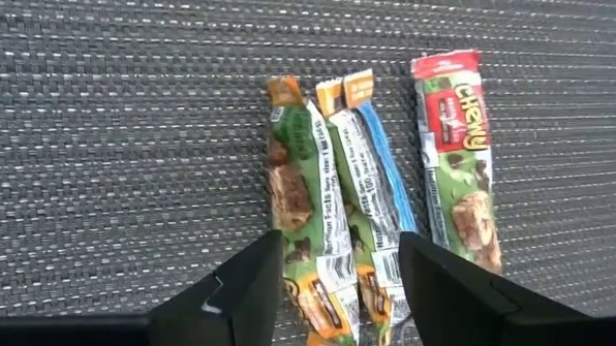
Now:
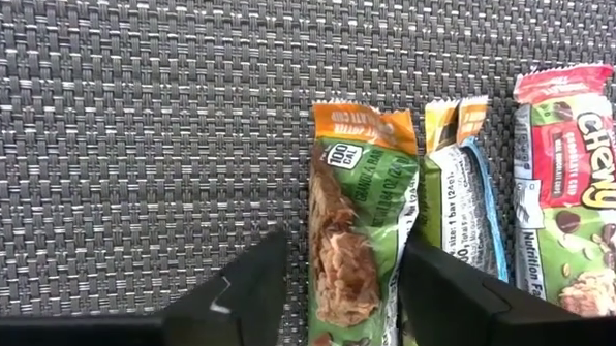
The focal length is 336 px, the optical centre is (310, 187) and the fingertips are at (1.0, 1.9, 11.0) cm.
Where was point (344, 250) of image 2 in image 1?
[284, 177]
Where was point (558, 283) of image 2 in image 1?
[449, 203]
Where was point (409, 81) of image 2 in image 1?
[338, 66]
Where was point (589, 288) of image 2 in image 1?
[469, 205]
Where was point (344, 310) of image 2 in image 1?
[290, 219]
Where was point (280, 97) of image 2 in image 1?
[246, 81]
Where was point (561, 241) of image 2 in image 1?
[451, 174]
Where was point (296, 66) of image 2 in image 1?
[256, 59]
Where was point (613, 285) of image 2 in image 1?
[484, 201]
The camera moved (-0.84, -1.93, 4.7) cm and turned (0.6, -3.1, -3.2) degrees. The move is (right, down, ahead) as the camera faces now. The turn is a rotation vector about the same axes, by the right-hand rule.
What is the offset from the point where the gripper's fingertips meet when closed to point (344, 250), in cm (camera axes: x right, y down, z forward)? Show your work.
Match in image 1: (284, 177)
Lens distortion: small
Corrected for the turn = (284, 177) rotated by (-0.6, 3.1, 3.2) degrees = (303, 180)
Shift in y = 180 - 250 = -70 px
Pixels from centre = 180 - 187 = -7 px
Depth = (focal length * move down - pixels from centre * move ahead) / shift = (336 * (-1.93) - (-7) * 4.7) / (-70) = (-648.48 - (-32.9)) / (-70) = -615.58 / (-70) = 8.8 cm
Right of the camera = (x - centre x) * depth / focal length = (344 - 310) * 8.8 / 336 = 0.9 cm
Down from the camera = (y - centre y) * depth / focal length = (250 - 187) * 8.8 / 336 = 1.7 cm
From the fingertips = (right, down, depth) - fingertips = (0.9, 1.7, 8.8) - (1.0, 1.9, 11.0) = (-0.1, -0.2, -2.2) cm
Between the fingers? yes
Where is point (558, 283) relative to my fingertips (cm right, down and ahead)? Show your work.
Match in image 1: (449, 203)
Lens distortion: small
Corrected for the turn = (449, 203) rotated by (-0.6, 3.1, 3.2) degrees = (470, 215)
Shift in x = 470 - 558 = -88 px
Pixels from centre = 470 - 310 = 160 px
Depth = (focal length * move right - pixels from centre * move ahead) / shift = (336 * (-0.84) - 160 * 4.7) / (-88) = (-282.24 - 752) / (-88) = -1034.24 / (-88) = 11.8 cm
Right of the camera: about 8.9 cm
Down from the camera: about 3.4 cm
From the fingertips = (right, down, depth) - fingertips = (8.9, 3.4, 11.8) - (1.0, 1.9, 11.0) = (7.9, 1.5, 0.8) cm
Between the fingers? no
